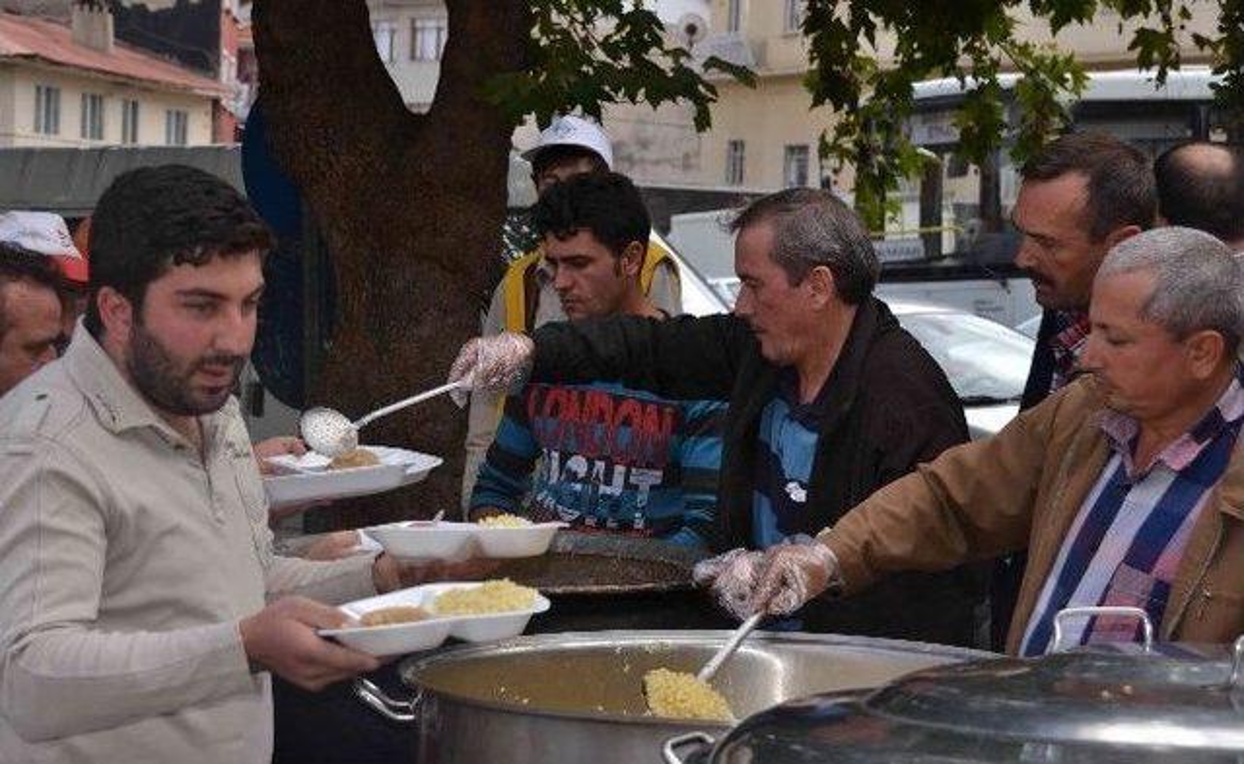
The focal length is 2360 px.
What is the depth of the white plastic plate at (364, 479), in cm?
502.0
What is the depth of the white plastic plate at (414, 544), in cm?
405.5
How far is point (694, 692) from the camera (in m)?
3.502
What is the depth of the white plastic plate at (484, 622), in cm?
350.3
